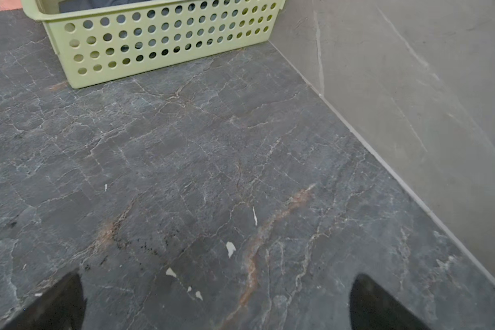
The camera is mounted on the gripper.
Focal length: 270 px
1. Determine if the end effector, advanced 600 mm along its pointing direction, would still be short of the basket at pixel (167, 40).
no
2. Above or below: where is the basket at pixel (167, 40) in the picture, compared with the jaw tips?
above
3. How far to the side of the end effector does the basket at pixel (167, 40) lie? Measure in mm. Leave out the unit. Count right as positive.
-53
